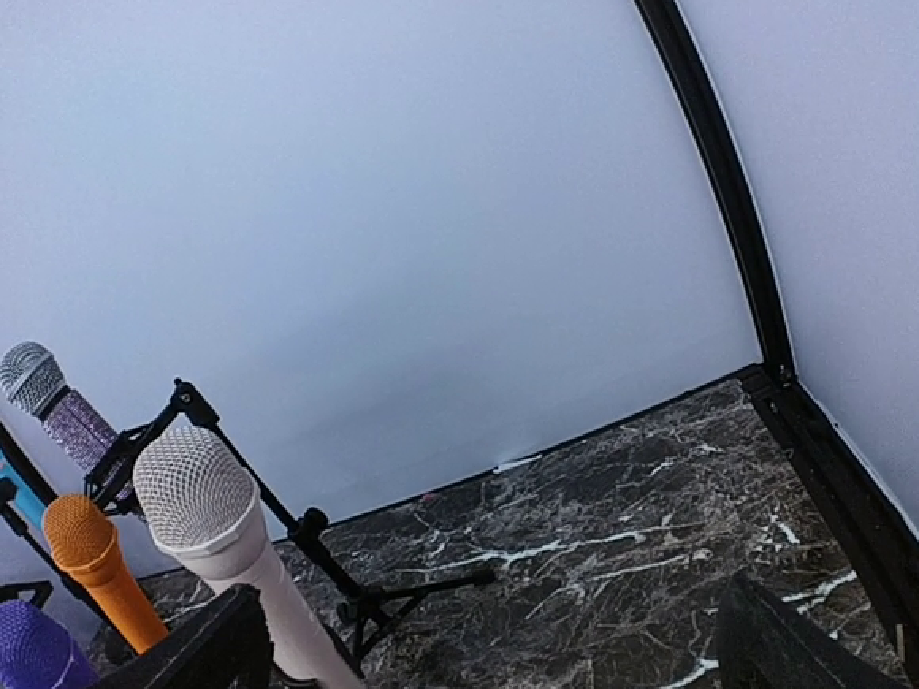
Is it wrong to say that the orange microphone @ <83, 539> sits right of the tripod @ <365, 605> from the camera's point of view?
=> yes
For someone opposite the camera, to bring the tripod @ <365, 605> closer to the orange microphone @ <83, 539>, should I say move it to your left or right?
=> right
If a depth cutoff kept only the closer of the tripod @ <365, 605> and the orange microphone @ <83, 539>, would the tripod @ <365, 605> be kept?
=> no
